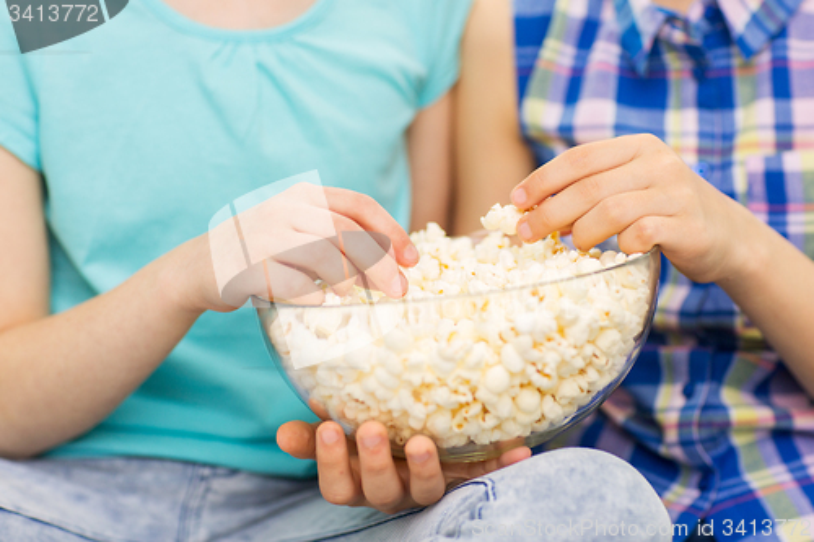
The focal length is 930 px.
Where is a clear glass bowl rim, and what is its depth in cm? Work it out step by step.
Position in the image: (468, 297)
Edge pixels: (256, 306), (660, 251)
Span in the image = sqrt((660 - 256)**2 + (306 - 251)**2) = 408 px
True span ~ 24.2 cm
Depth = focal length * true span / span in the image = 930 * 24.2 / 408 = 55.2 cm
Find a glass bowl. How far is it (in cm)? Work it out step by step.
Position in the image: (469, 358)
Edge pixels: (284, 375), (645, 336)
Span in the image = sqrt((645 - 284)**2 + (375 - 336)**2) = 363 px
True span ~ 22.3 cm
Depth = focal length * true span / span in the image = 930 * 22.3 / 363 = 57.1 cm
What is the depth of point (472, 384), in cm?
56.7
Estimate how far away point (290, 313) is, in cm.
58.7
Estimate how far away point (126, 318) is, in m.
0.700
